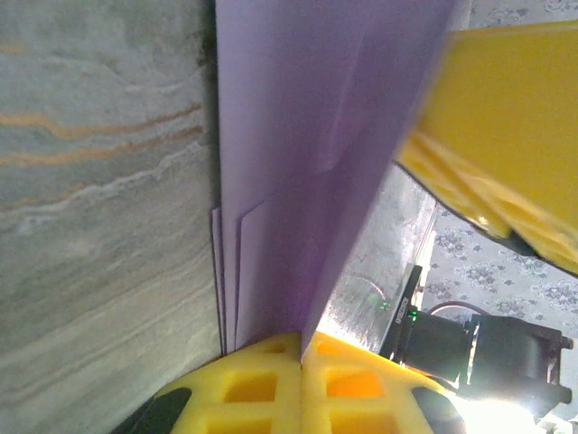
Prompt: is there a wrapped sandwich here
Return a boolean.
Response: false

